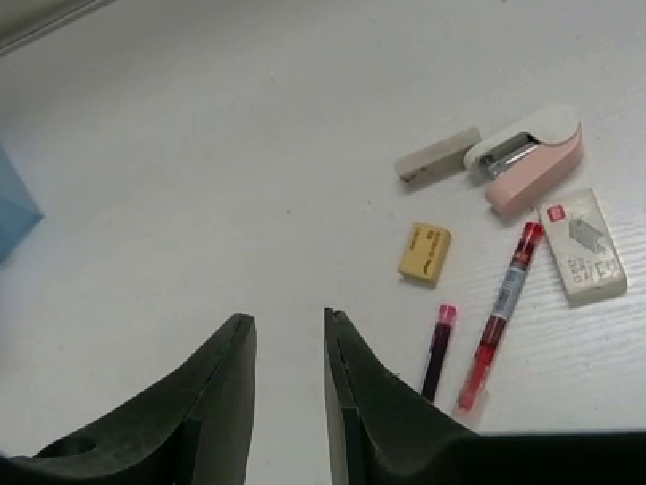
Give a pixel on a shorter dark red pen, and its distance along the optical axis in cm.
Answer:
(439, 350), 35.7 cm

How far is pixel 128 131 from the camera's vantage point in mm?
530

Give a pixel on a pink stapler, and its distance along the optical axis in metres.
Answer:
[535,150], 0.354 metres

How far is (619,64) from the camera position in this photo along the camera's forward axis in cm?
37.7

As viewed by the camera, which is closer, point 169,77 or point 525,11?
point 525,11

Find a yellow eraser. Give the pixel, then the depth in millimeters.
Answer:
(423, 254), 372 millimeters

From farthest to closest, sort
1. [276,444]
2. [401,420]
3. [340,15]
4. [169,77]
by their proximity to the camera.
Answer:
[169,77]
[340,15]
[276,444]
[401,420]

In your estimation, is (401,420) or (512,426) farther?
(512,426)

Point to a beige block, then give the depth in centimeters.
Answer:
(436, 158), 38.2 centimeters

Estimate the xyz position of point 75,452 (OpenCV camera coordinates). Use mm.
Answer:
(-28, 23, 69)

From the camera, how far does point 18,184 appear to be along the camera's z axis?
0.55m

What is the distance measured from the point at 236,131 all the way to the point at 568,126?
24.1cm

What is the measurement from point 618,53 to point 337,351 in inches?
13.53

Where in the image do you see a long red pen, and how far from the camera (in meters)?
[495, 319], 0.348 meters

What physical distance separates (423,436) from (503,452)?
0.04 m

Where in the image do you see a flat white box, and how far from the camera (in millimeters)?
(582,244), 336 millimeters

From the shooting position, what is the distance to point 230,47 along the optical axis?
514 millimetres

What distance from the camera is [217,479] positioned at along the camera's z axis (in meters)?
0.10

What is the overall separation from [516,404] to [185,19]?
417mm

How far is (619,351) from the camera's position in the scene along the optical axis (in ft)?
1.07

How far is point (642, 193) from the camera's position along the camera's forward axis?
0.35 metres

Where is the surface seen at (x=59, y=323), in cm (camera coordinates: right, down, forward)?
(-20.7, 6.3, 48.9)

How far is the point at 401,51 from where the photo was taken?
44.3 centimetres
